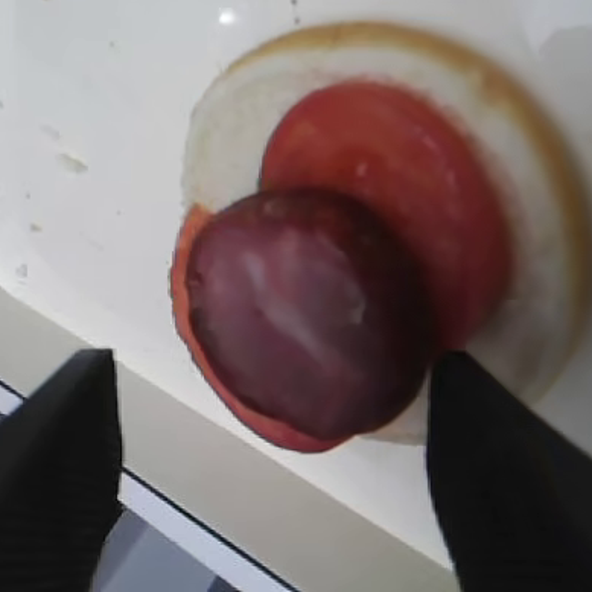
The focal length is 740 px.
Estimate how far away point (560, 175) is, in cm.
13.2
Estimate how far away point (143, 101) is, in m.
0.192
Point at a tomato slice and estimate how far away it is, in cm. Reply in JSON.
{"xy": [364, 139], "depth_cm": 13.5}
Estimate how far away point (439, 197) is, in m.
0.130
